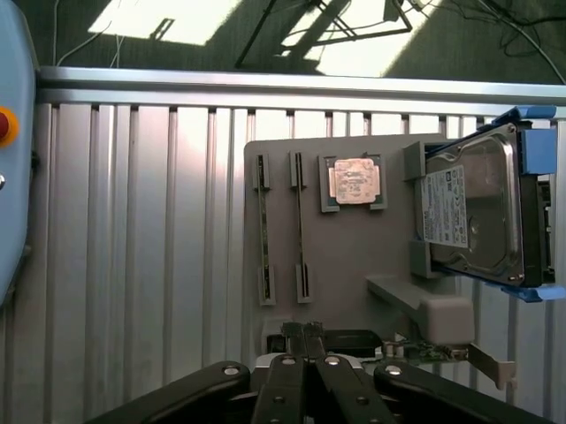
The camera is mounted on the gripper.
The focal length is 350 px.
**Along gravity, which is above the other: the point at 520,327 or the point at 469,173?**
The point at 469,173

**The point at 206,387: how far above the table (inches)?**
10.5 inches

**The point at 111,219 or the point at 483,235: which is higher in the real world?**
The point at 483,235

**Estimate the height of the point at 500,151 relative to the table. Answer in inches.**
5.8 inches

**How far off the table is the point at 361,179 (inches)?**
0.9 inches

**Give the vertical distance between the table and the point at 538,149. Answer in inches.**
6.3 inches

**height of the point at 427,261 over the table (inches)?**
1.8 inches

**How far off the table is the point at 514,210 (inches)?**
6.0 inches

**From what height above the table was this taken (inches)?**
14.1 inches

